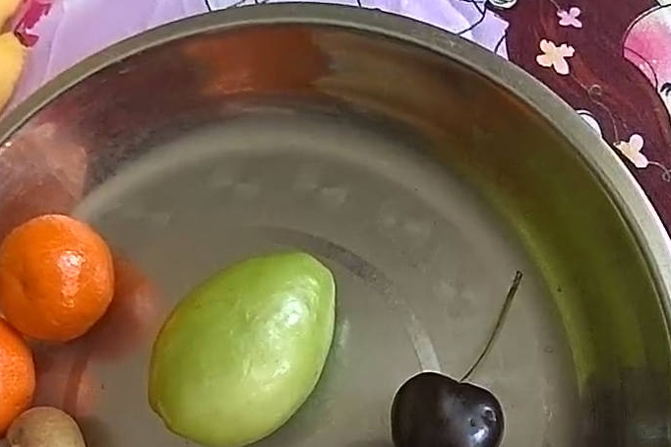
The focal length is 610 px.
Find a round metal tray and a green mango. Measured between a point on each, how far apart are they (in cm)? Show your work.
Round metal tray: at (367, 141), depth ≈ 17.6 cm
Green mango: at (242, 351), depth ≈ 13.3 cm
Gap in the image plane ≈ 6.7 cm
Depth gap = 17.6 - 13.3 = 4.3 cm
Total distance = sqrt(gap in the image plane^2 + depth gap^2) = sqrt(6.7^2 + 4.3^2) = 8.0 cm
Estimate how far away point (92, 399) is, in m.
0.171
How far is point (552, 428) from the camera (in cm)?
14.6
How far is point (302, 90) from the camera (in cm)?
17.5
